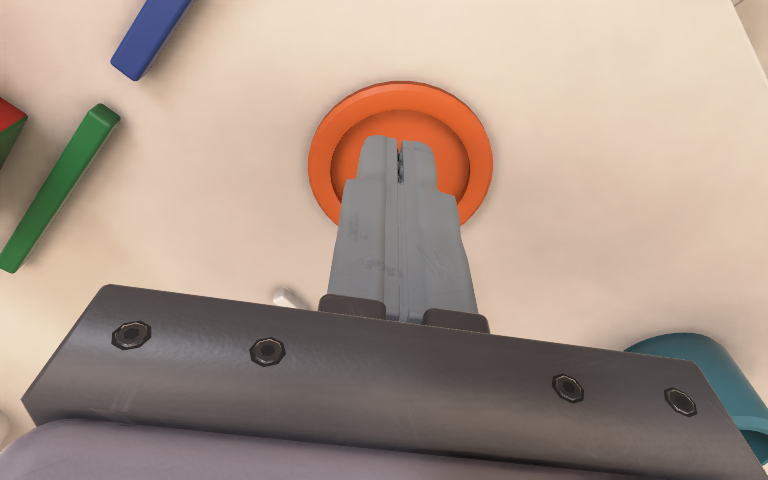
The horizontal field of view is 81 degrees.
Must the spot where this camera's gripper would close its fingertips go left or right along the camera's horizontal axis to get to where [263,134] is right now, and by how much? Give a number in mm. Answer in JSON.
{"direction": "left", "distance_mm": 59}

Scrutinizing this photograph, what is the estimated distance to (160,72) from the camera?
0.636 feet

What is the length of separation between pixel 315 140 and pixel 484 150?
78mm

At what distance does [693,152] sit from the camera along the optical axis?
0.214 metres

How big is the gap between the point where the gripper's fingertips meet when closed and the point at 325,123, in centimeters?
6.5

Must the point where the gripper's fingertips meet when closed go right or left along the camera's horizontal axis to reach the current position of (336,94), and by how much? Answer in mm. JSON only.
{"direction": "left", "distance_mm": 24}

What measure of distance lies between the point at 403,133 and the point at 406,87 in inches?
0.95

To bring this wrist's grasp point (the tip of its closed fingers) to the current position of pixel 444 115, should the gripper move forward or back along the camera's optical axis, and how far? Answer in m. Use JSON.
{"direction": "forward", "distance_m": 0.046}

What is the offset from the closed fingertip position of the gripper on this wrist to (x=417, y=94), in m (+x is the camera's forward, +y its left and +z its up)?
(0.040, -0.012, 0.040)

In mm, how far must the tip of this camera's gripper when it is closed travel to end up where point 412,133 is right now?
65

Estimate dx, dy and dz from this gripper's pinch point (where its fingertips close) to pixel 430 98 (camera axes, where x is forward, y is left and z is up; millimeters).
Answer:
(41, -17, 39)

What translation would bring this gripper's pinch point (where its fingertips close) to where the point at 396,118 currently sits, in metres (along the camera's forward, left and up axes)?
(0.053, -0.003, 0.034)

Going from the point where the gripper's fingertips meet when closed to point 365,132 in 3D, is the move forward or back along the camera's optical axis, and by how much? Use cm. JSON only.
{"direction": "forward", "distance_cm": 5.8}

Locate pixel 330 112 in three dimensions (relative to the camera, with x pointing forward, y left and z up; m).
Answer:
(0.200, 0.024, 0.057)

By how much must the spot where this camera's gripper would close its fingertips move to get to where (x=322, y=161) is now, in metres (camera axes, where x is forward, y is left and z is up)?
(0.061, 0.032, 0.015)

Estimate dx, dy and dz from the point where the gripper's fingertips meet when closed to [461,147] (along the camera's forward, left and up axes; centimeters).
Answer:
(6.2, -3.4, 2.2)

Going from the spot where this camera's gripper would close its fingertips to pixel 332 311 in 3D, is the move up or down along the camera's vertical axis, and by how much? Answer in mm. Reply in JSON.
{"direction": "down", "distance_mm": 34}

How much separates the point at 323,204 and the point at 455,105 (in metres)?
0.081

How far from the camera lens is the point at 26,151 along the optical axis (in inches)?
8.61

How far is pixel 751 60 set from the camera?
0.613 feet
